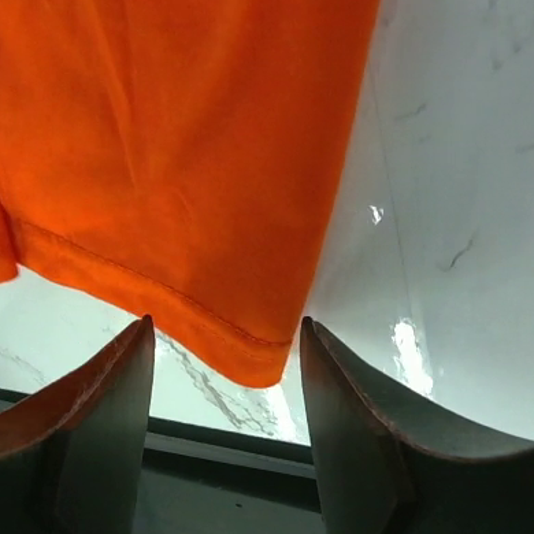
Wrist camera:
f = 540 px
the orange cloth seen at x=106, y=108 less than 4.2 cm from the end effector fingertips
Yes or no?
No

